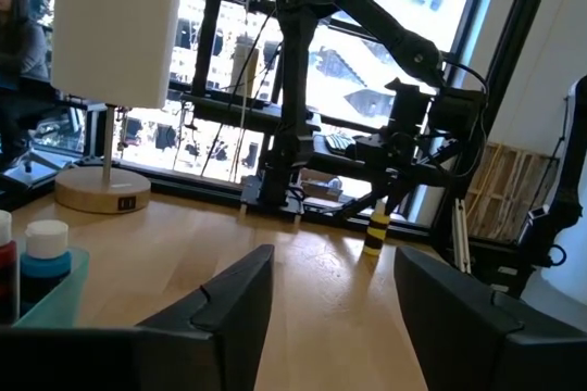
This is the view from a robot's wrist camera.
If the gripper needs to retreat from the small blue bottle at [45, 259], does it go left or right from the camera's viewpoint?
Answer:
Right
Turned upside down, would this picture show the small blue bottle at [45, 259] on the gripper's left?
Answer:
No
